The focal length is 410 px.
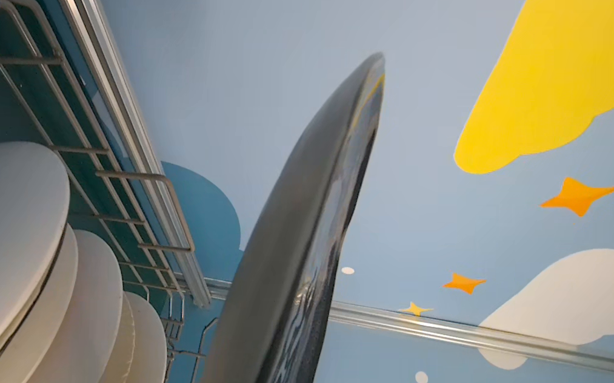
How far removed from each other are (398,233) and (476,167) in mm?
171

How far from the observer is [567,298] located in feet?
2.581

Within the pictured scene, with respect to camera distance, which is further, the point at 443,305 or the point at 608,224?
the point at 443,305

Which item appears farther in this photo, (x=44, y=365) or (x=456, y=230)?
(x=456, y=230)

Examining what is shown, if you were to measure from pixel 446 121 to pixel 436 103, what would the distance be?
28 mm

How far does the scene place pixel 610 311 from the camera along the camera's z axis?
79.7cm

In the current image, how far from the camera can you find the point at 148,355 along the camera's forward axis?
1.161ft

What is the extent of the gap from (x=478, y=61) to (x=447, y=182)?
17.3 cm

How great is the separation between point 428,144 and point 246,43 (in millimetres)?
248

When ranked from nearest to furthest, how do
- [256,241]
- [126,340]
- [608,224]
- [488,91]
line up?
[256,241] → [126,340] → [488,91] → [608,224]

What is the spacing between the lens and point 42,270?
16.6 centimetres

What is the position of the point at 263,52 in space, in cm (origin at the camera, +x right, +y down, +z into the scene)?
(-5.5, -14.1, 48.3)

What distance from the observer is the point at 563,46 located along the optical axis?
0.455m

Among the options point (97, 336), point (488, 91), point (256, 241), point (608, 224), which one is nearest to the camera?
point (256, 241)

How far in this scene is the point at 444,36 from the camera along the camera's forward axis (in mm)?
455

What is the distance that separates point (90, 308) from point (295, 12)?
33.5cm

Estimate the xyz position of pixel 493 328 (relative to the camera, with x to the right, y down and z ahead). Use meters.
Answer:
(0.358, 0.266, 0.919)

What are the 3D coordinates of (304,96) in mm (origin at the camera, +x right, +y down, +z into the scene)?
(-10, -101, 524)

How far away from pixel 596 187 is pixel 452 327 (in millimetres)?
440

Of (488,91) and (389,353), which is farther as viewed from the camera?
(389,353)

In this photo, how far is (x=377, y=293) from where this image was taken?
89.0 centimetres

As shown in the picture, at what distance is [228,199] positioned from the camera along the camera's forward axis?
0.712 m

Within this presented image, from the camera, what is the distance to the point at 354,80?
0.103m
